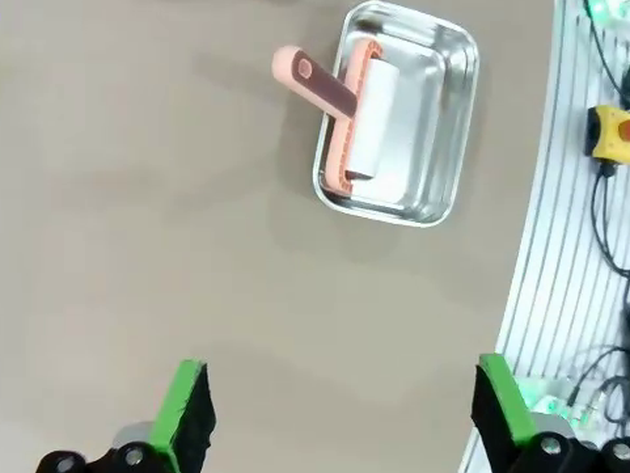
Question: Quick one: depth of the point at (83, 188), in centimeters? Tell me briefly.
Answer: Approximately 39.9 cm.

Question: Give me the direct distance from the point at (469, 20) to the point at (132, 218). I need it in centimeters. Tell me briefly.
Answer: Just about 38.6 cm.

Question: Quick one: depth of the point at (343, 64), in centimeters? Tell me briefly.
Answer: About 41.6 cm.

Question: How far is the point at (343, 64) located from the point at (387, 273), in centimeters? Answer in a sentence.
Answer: They're about 20.1 cm apart.

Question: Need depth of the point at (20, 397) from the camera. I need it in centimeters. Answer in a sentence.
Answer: It's 40.6 cm away.

